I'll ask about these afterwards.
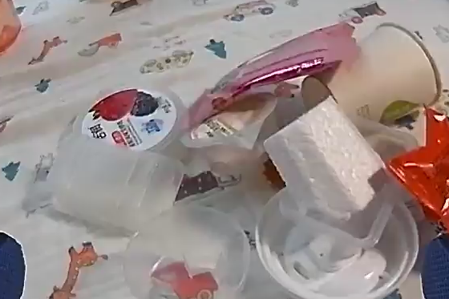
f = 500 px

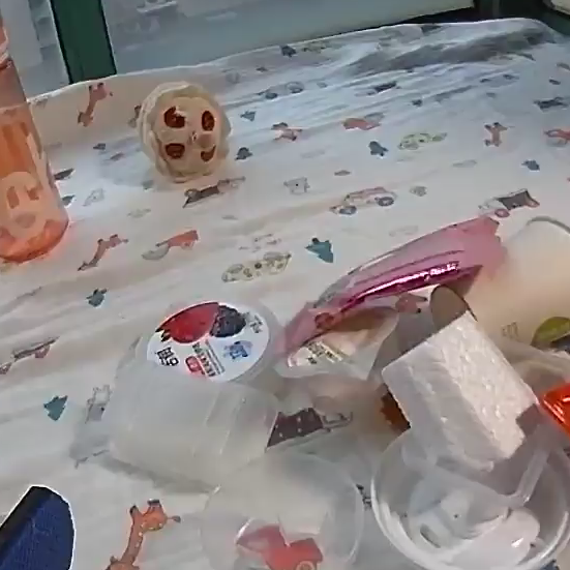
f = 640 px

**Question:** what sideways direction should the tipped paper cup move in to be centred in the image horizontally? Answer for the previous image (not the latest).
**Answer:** left

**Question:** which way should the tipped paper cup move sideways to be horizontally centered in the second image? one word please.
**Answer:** left

